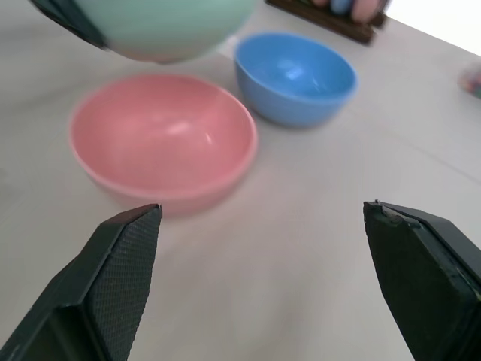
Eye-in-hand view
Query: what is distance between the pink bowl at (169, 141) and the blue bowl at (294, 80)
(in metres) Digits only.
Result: 0.178
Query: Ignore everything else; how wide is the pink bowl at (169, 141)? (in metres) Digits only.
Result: 0.130
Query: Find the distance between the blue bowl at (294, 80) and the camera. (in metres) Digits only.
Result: 0.359
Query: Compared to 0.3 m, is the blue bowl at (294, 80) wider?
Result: no
